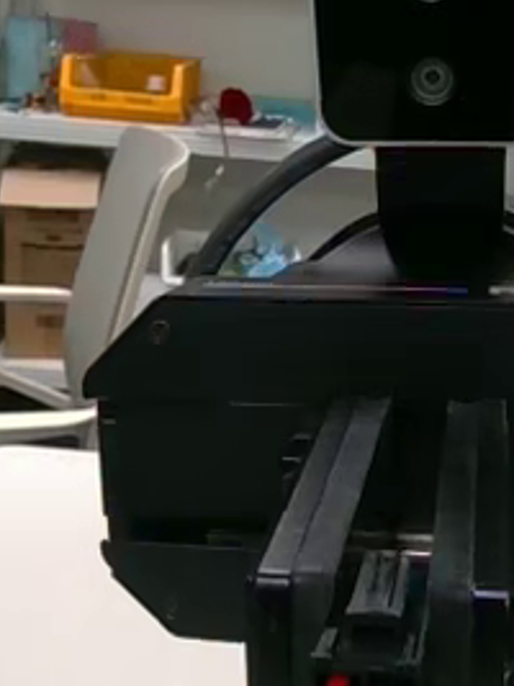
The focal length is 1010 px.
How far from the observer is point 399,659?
10.6 centimetres

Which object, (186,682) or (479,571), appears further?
(186,682)

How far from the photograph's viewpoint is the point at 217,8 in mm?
2793

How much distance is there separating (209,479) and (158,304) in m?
0.033

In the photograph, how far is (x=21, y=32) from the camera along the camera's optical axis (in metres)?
2.580

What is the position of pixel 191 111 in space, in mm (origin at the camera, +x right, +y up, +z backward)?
(-166, 604, -2698)

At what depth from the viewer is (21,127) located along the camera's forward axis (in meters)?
2.494

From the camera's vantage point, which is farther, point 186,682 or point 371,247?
point 186,682

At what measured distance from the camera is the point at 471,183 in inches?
8.15

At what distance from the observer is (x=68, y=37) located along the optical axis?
2.682m

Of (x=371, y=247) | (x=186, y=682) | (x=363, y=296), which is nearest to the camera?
(x=363, y=296)

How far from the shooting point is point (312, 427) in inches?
7.01

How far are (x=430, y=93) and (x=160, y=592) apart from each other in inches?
4.08

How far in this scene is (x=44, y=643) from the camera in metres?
0.724

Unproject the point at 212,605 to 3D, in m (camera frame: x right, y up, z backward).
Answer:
(-0.008, -0.048, -0.183)

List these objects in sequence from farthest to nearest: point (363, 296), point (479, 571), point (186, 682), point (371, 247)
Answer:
point (186, 682)
point (371, 247)
point (363, 296)
point (479, 571)

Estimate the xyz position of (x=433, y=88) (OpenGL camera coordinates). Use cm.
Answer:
(3.2, 4.6, -18.3)

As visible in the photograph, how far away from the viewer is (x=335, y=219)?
2995mm

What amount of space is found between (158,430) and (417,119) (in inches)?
2.92

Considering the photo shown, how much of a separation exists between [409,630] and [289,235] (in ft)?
9.615

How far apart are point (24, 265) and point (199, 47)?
2.562 feet

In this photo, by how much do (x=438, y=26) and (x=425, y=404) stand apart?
67mm
